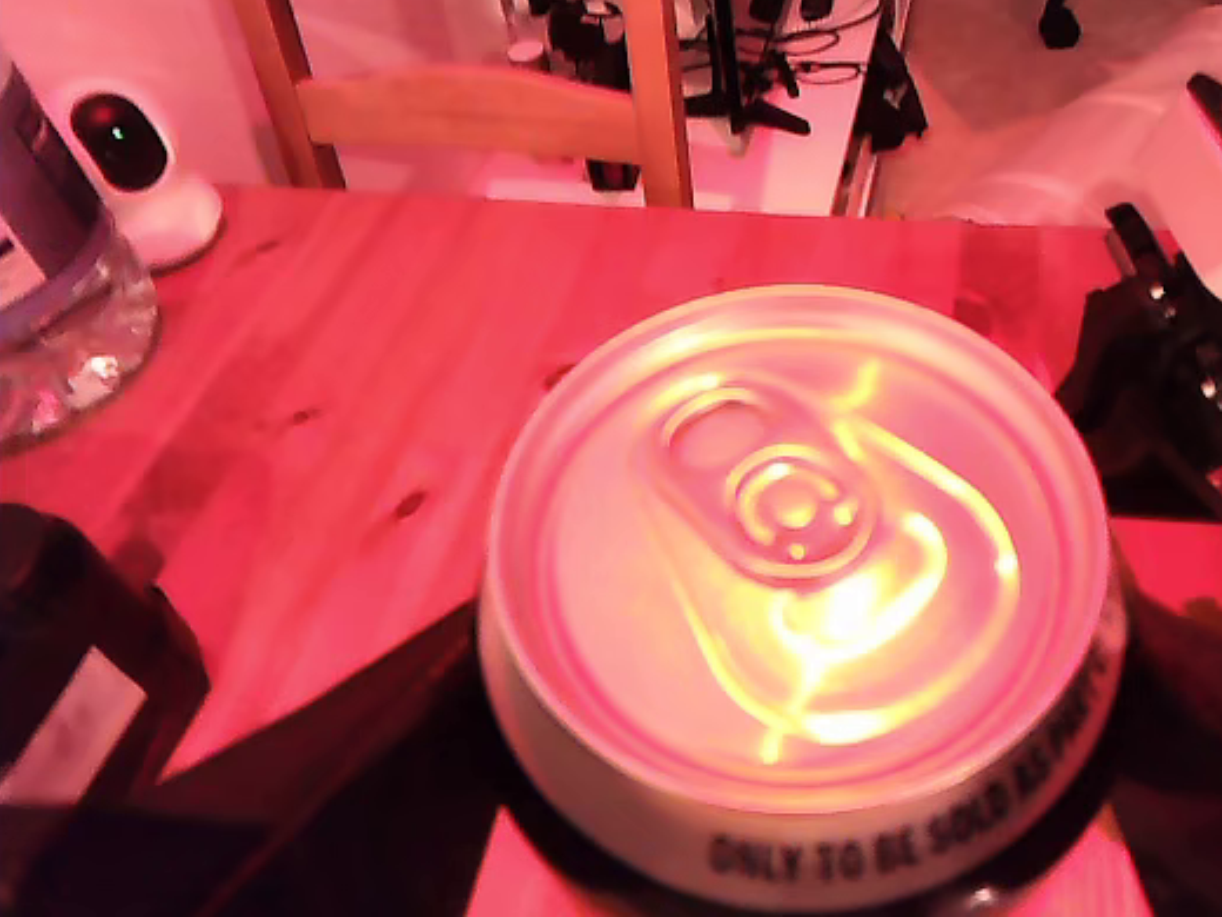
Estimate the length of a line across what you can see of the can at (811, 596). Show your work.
True span ≈ 5.5 cm
Endpoints: (480, 654), (1107, 545)
Span in the image = sqrt((1107 - 480)^2 + (654 - 545)^2) = 636 px
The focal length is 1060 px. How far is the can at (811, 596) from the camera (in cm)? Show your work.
Depth = focal length * true span / span in the image = 1060 * 5.5 / 636 = 9.2 cm
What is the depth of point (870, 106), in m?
1.553
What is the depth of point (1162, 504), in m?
0.358
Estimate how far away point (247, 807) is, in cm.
7.9
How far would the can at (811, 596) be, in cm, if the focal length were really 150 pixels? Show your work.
Depth = focal length * true span / span in the image = 150 * 5.5 / 636 = 1.3 cm
